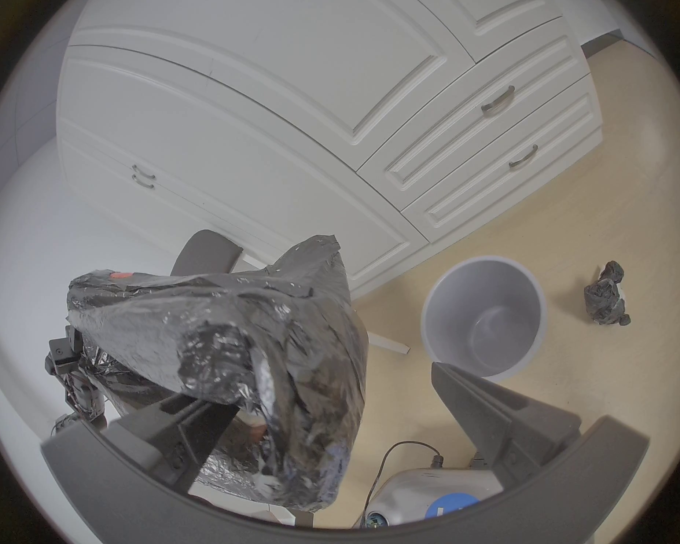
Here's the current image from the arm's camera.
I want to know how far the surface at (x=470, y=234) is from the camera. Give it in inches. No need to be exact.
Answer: 23 in
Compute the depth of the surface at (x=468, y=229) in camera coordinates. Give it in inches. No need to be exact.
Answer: 23 in
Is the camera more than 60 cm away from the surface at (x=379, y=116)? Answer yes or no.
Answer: no
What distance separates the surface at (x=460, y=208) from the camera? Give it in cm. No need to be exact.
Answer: 51 cm
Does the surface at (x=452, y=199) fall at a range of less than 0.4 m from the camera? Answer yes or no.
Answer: no
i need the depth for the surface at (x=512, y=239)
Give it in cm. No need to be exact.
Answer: 46 cm
